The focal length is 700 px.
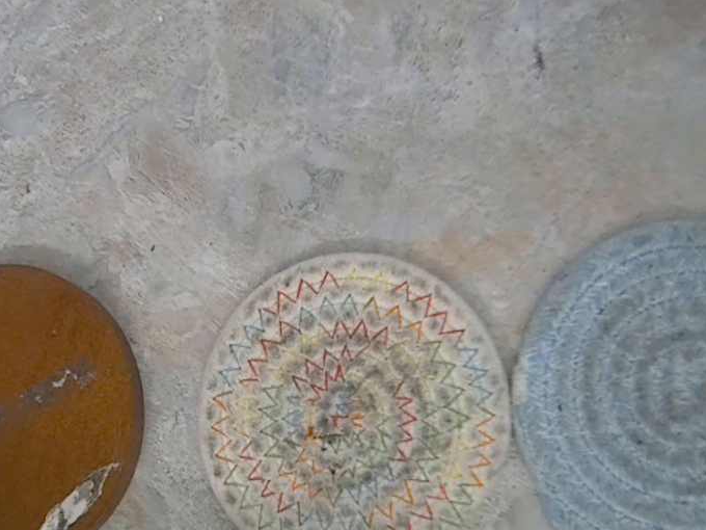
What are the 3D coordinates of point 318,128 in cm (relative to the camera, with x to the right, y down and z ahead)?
(-1.6, -4.6, 27.5)

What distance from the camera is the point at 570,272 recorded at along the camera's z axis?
0.26 m

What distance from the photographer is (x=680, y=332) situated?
0.25 meters

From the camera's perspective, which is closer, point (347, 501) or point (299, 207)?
point (347, 501)

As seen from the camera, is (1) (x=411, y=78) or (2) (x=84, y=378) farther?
(1) (x=411, y=78)

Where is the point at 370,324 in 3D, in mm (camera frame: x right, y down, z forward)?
(4, 21, 255)

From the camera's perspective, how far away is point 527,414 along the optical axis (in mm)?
246

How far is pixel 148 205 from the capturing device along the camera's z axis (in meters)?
0.27

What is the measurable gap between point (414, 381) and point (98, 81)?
0.17 m

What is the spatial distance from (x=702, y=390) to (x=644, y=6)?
0.12 meters

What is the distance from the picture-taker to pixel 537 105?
0.27 metres

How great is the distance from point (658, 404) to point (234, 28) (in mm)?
199

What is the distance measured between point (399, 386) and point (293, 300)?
4.8 centimetres

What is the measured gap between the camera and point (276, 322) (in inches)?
10.09

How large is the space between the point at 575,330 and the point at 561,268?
0.82 inches

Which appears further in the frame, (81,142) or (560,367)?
(81,142)

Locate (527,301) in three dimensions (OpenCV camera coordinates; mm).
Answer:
(58, 14, 256)

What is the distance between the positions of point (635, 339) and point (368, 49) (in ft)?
0.44

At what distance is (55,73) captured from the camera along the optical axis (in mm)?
288

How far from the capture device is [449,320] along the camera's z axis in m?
0.25

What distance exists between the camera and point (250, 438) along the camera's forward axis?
0.25m
